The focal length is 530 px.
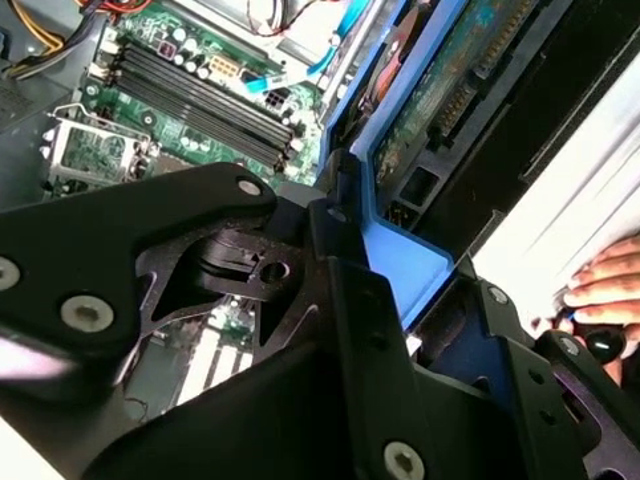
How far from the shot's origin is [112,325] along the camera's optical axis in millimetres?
69

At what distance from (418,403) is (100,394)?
43 mm

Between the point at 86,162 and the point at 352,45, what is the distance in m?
0.27

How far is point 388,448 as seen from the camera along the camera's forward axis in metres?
0.07

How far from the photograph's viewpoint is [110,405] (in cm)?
7.1

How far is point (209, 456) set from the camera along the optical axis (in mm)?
63

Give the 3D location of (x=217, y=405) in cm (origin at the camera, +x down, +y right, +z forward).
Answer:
(2.2, -1.3, 7.0)

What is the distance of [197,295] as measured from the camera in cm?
10.6

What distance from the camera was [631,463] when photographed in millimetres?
94

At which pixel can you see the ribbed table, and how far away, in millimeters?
[624,127], 398 millimeters

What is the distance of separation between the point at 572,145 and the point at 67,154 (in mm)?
394

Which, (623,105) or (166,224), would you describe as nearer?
(166,224)

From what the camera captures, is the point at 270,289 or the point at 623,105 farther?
the point at 623,105

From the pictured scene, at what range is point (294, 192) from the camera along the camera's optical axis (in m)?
0.13

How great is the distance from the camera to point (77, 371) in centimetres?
6.5

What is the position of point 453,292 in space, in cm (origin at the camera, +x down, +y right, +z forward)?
(1.3, 3.4, 13.1)

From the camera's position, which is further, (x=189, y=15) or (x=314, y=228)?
(x=189, y=15)

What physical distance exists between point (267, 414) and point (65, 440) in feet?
0.08
